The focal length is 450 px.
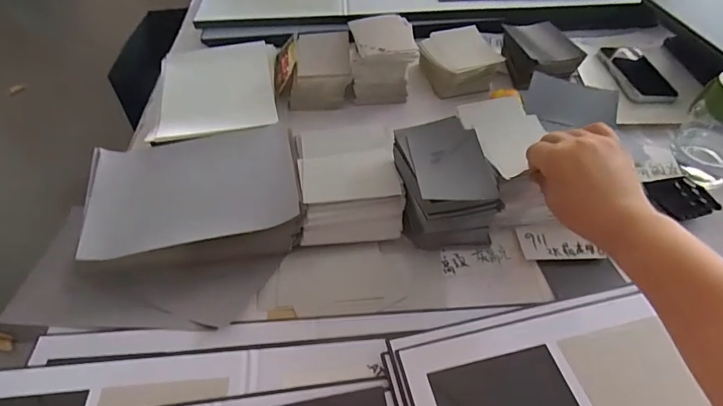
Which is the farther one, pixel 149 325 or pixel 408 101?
pixel 408 101

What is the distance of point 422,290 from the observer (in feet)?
1.535

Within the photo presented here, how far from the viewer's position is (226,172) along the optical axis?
0.566m

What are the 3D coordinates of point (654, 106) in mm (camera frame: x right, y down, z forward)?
(449, -149, 688)

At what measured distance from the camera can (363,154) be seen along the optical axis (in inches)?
22.29

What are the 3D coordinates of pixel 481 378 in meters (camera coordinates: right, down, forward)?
(0.099, 0.145, 0.370)

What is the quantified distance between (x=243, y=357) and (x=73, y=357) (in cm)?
17.1

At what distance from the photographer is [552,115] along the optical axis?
0.585 m

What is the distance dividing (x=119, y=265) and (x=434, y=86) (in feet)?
1.664

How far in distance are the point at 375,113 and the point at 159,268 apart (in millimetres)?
372

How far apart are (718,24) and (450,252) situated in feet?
3.851

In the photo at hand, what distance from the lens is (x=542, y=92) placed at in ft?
1.947

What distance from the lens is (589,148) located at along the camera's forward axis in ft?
1.245

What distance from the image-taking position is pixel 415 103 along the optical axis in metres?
0.697

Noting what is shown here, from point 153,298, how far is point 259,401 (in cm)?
16.9

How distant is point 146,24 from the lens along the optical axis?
1361mm

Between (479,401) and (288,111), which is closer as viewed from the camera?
(479,401)

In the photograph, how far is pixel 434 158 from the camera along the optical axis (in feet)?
1.638

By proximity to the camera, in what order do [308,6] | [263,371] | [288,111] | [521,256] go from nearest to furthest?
1. [263,371]
2. [521,256]
3. [288,111]
4. [308,6]

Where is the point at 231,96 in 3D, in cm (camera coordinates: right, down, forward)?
(-19.2, -15.8, 66.7)

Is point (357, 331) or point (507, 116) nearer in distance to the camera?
point (357, 331)

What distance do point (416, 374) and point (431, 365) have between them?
15mm

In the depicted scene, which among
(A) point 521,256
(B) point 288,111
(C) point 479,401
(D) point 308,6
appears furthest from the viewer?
(D) point 308,6
